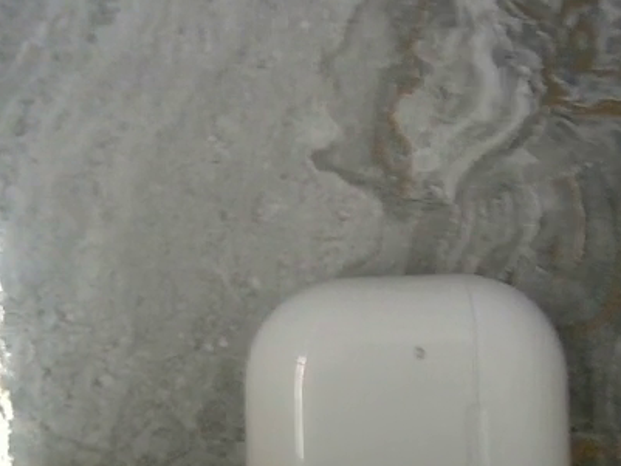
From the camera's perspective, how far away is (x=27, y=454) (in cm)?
9.4

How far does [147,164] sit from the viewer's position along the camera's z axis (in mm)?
100

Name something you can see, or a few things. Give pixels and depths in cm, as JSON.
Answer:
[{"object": "white charging case", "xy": [408, 463], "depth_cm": 7.2}]

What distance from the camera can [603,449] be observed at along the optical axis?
0.092 metres

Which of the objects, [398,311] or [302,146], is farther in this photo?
[302,146]

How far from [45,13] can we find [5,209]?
0.033 meters

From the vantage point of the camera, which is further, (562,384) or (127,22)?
(127,22)

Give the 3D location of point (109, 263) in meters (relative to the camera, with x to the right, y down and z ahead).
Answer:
(-0.032, 0.005, 0.098)

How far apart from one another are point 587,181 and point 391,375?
5.1 centimetres

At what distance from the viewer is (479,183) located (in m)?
0.099

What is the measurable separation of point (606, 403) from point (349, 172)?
5.6 cm

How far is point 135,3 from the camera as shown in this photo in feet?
0.340

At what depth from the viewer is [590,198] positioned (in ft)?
0.322

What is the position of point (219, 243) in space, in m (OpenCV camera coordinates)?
(-0.015, 0.002, 0.098)

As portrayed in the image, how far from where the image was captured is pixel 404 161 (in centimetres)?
9.9

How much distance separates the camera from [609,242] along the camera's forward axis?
0.318ft

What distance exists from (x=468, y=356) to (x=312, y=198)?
0.038 m
